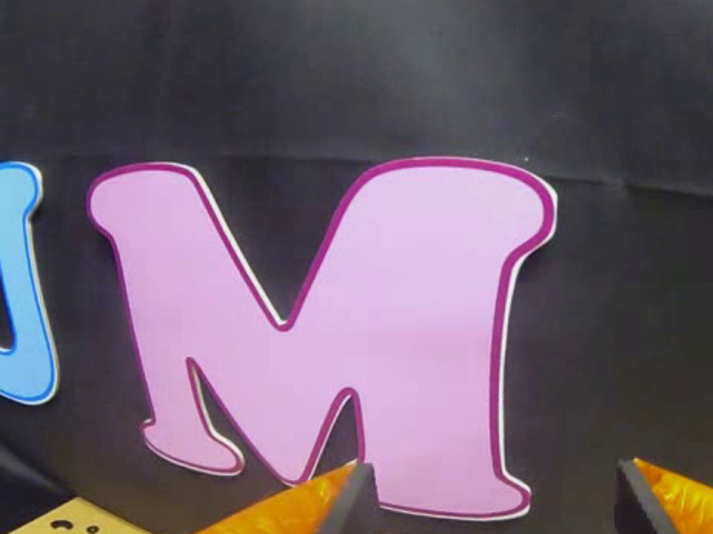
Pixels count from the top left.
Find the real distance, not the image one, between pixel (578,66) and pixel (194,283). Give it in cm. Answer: 29.7
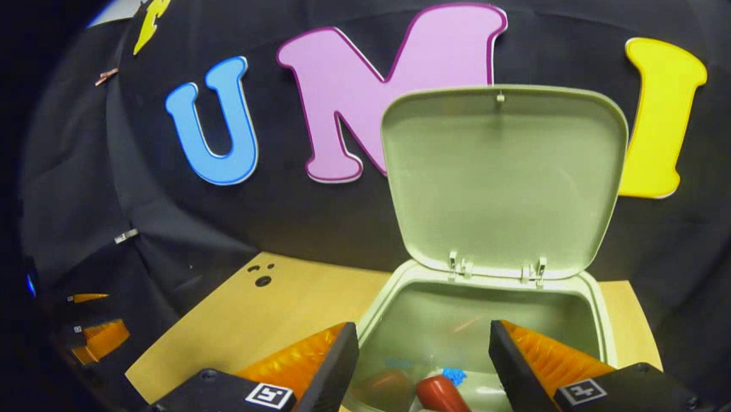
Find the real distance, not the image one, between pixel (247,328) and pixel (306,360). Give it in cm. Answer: 61.6
